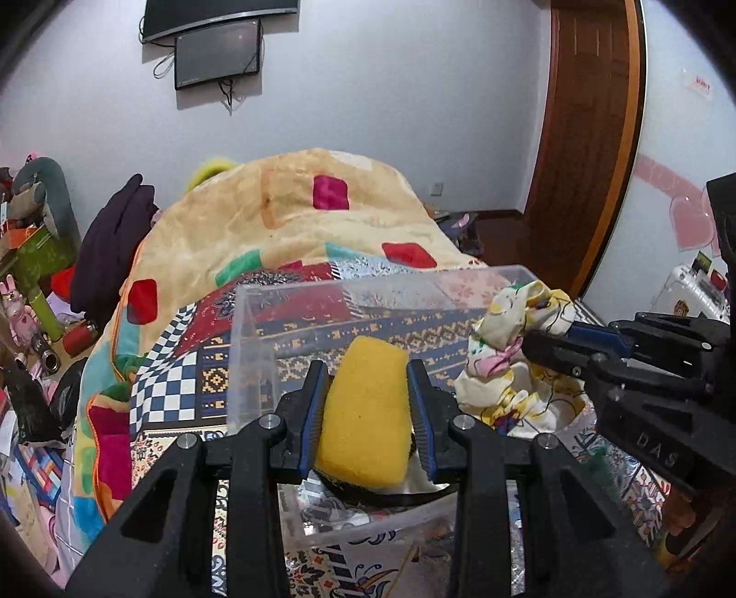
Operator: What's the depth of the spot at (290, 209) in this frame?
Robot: ~57.0 cm
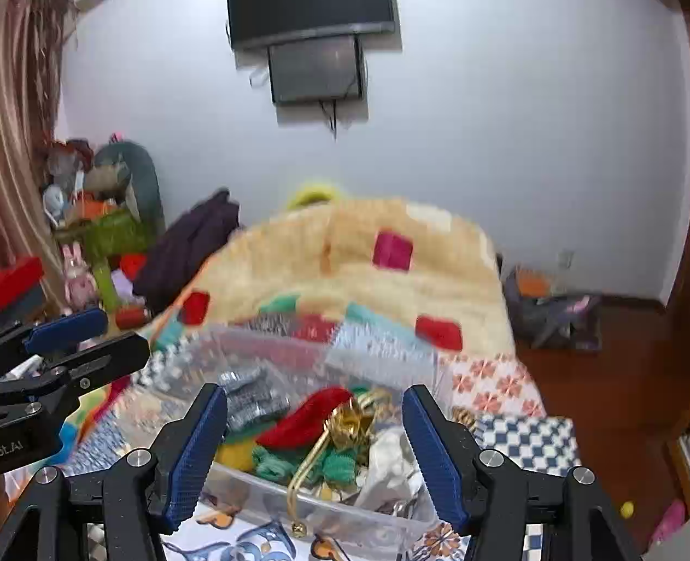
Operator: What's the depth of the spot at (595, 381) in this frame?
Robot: ~107.4 cm
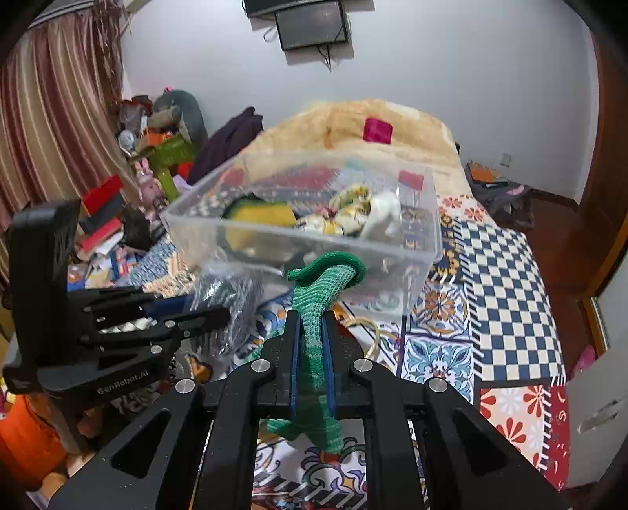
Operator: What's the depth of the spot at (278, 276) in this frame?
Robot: ~22.1 cm
